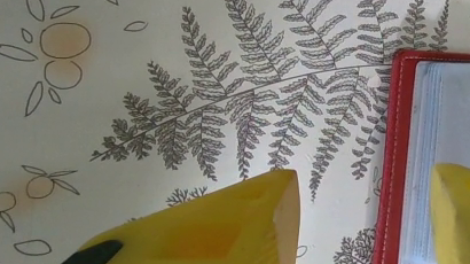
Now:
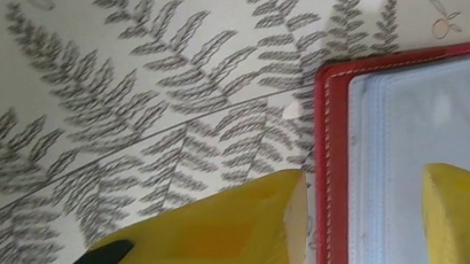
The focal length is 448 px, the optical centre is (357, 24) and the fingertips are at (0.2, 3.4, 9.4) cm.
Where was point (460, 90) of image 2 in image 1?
out of view
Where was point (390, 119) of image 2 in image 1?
[442, 96]
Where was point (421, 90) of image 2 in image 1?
[464, 78]
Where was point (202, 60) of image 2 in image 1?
[323, 32]
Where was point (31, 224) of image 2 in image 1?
[211, 124]
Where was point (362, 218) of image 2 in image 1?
[416, 172]
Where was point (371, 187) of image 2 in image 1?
[425, 147]
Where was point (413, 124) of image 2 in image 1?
[457, 104]
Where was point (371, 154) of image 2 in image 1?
[427, 121]
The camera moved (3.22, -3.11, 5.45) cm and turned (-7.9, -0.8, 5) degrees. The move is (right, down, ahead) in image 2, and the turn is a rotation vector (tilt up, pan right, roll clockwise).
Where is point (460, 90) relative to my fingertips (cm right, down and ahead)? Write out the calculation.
Match in image 1: out of view, so can't triangulate
Estimated depth ≈ 16.9 cm
Right of the camera = (x − centre x) × depth / focal length = (460 − 357) × 16.9 / 448 = 3.9 cm
Down from the camera = (y − centre y) × depth / focal length = (90 − 24) × 16.9 / 448 = 2.5 cm
Offset = (right, down, depth) − fingertips = (3.9, 2.5, 16.9) − (0.2, 3.4, 9.4) = (3.7, -0.9, 7.5) cm
Between the fingers? no
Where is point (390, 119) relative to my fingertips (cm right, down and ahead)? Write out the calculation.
Match in image 1: (442, 96)
Lens distortion: small
With the camera's turn undone = (442, 96) rotated by (7.9, 0.8, -5) degrees = (451, 26)
Shift in y = 26 − 119 = -93 px
Pixels from centre = 26 − 24 = 2 px
Depth = (focal length × move down − pixels from centre × move ahead) / shift = (448 × (-3.11) − 2 × 5.45) / (-93) = (-1393.28 − 10.9) / (-93) = -1404.18 / (-93) = 15.1 cm
Right of the camera = (x − centre x) × depth / focal length = (390 − 357) × 15.1 / 448 = 1.1 cm
Down from the camera = (y − centre y) × depth / focal length = (119 − 24) × 15.1 / 448 = 3.2 cm
Offset = (right, down, depth) − fingertips = (1.1, 3.2, 15.1) − (0.2, 3.4, 9.4) = (0.9, -0.2, 5.7) cm
Between the fingers? no
